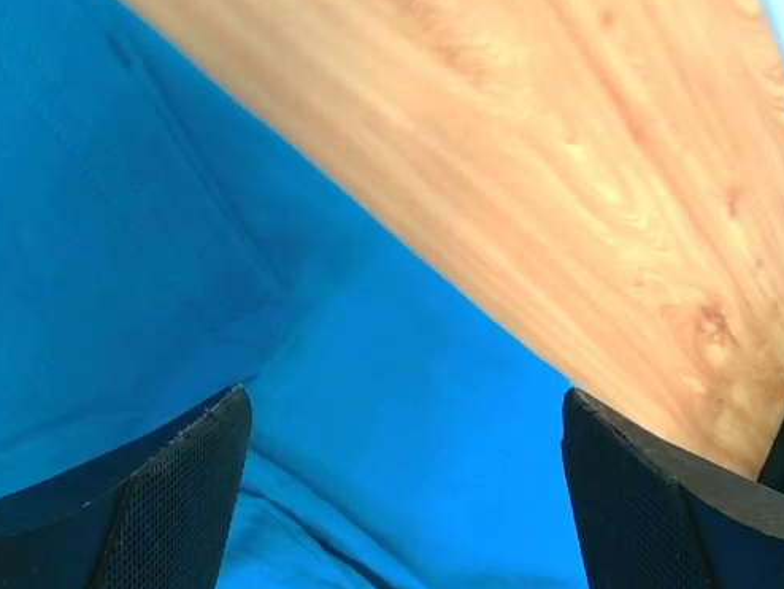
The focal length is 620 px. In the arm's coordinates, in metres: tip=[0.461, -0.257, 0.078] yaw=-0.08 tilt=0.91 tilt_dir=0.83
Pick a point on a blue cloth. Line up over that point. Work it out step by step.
Blue cloth: at (116, 251)
Going straight down, the gripper lands at: (283, 361)
Offset right in the image ≈ -0.047 m
Offset up in the image ≈ 0.037 m
Image right, in the arm's axes = (cos(yaw), sin(yaw)) = (cos(-0.08), sin(-0.08)) = (0.997, -0.080)
Image up, in the arm's axes = (-sin(yaw), cos(yaw)) = (0.080, 0.997)
Move = offset right · image right + offset up · image up = -0.047 · (0.997, -0.080) + 0.037 · (0.080, 0.997) = (-0.044, 0.041) m
New position = tip + move = (0.461, -0.257) + (-0.044, 0.041) = (0.417, -0.216) m
Length of the move = √((-0.044)² + 0.041²) = 0.060 m
Lined up before moving (within 0.02 m)? 0.060 ≥ 0.02, so no
